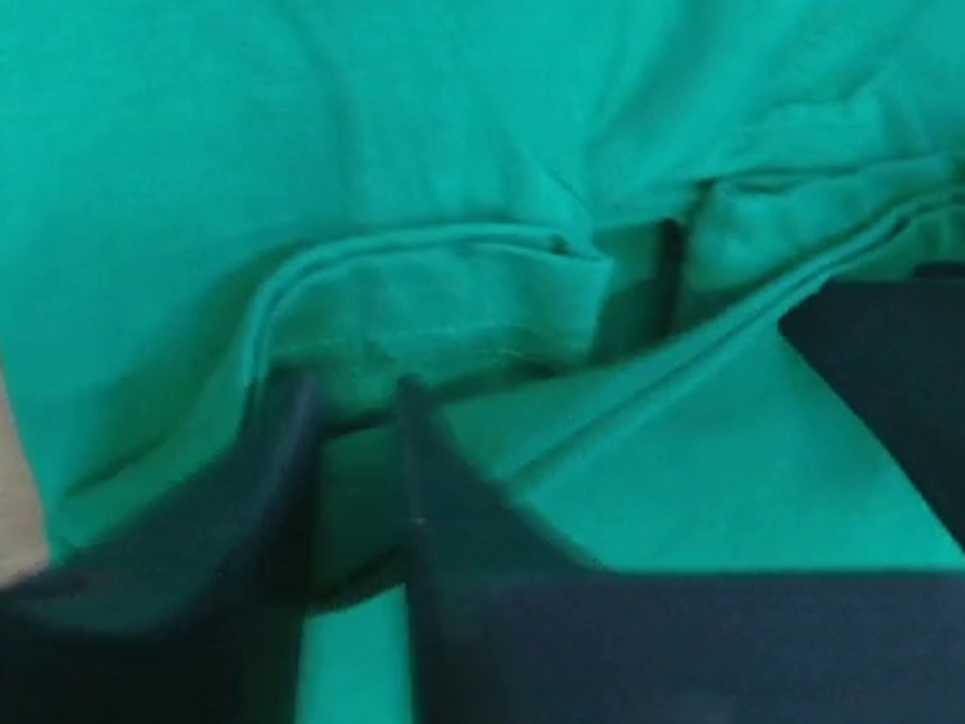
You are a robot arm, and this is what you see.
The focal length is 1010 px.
Measured left/right from the fingertips, the green cloth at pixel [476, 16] sits 2.0 centimetres right.
The axial distance from the jaws to the green cloth is 5.5 centimetres.
